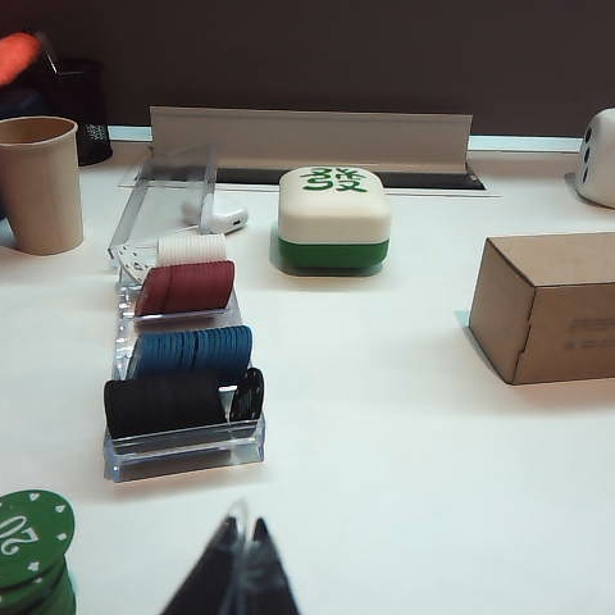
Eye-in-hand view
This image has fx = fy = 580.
Which side of centre would the paper cup at pixel (32, 178) appear on in a copy of this photo wrongly mirrored left-to-right once, left or right?
right

Which gripper side, left or right, should face the paper cup at pixel (32, 178) for a sideways push, as the camera sees it?
left

